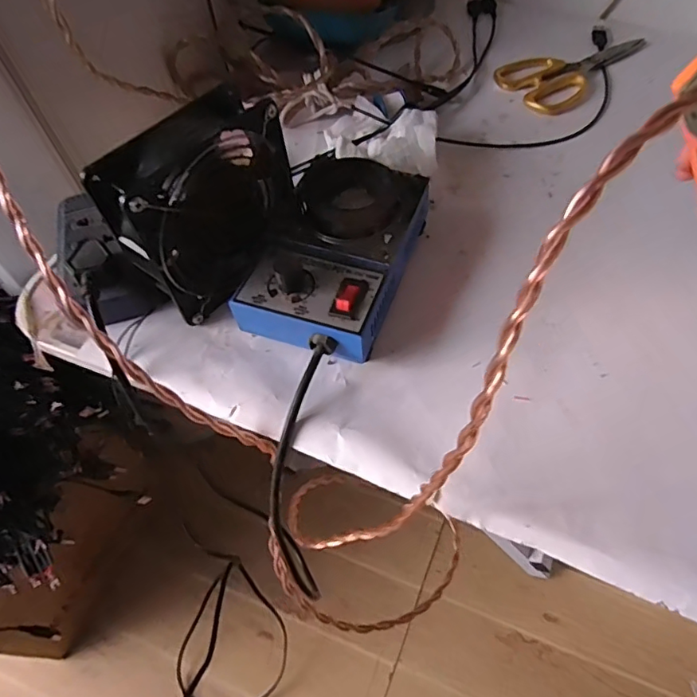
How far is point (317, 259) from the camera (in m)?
0.359
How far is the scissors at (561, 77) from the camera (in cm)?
56.4
